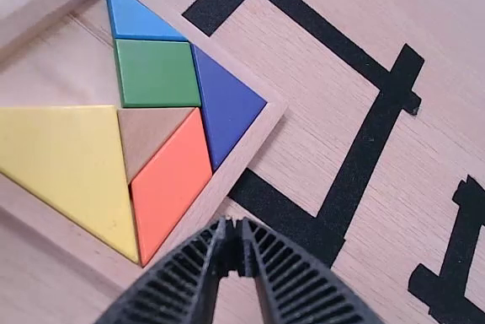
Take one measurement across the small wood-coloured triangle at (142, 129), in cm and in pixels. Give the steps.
True span ≈ 2.4 cm
Edges: (120, 110), (161, 146)
Span in pixels = √((161 - 120)² + (146 - 110)²) = 55 px
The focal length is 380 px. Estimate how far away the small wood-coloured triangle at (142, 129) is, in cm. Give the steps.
Depth = focal length × true span / span in pixels = 380 × 2.4 / 55 = 16.6 cm
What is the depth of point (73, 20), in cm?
18.2
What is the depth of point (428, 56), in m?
0.275
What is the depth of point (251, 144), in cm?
18.9
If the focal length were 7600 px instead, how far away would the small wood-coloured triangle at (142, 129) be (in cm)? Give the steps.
Depth = focal length × true span / span in pixels = 7600 × 2.4 / 55 = 331.6 cm
